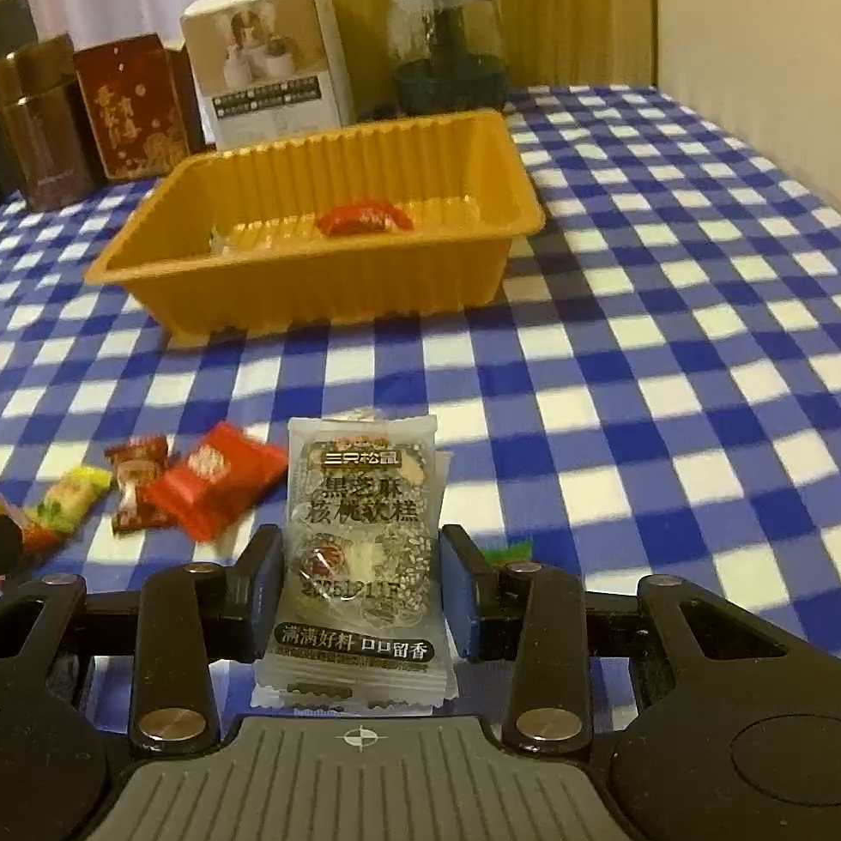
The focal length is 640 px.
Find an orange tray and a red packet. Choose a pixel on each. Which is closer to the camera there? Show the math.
Orange tray: pixel (458, 177), depth ≈ 49.1 cm
Red packet: pixel (225, 474), depth ≈ 27.8 cm
Comparison: 27.8 < 49.1
Closer to the camera: red packet
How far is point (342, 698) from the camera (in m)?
0.124
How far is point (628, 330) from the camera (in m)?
0.341
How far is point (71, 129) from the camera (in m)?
0.627
